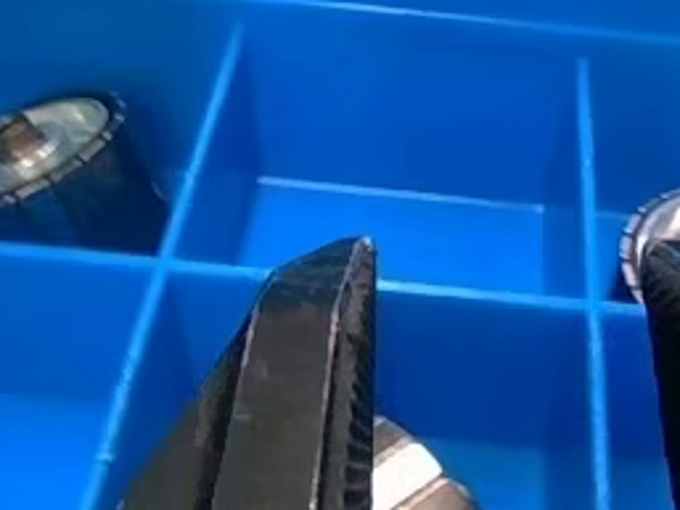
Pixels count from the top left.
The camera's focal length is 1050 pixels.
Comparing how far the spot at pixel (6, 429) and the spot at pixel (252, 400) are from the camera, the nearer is the spot at pixel (252, 400).
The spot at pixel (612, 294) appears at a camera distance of 16.0 cm.
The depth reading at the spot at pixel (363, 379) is 8.5 cm.
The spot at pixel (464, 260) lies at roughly 17.3 cm from the camera.
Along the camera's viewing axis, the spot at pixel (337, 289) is 8.4 cm out.
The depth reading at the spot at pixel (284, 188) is 18.3 cm.
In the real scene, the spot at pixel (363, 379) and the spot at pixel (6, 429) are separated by 8.7 cm, point to point.
